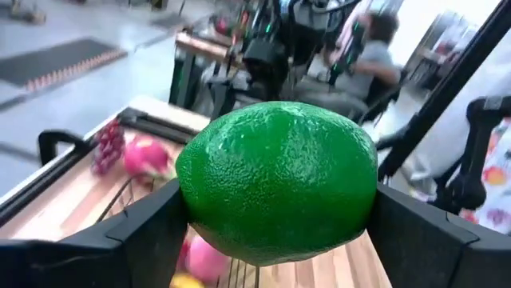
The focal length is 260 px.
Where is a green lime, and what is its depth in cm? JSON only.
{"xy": [276, 182], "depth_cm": 7.9}
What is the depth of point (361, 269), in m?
0.556
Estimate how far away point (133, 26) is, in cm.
380.5
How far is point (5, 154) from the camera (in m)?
1.452
